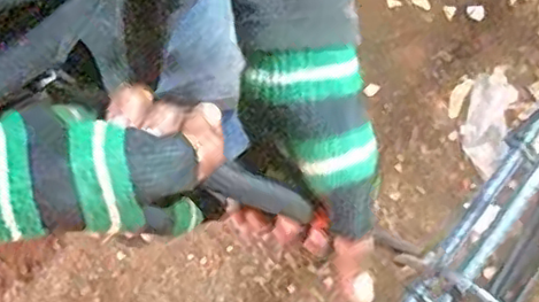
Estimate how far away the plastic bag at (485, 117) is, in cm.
138.3
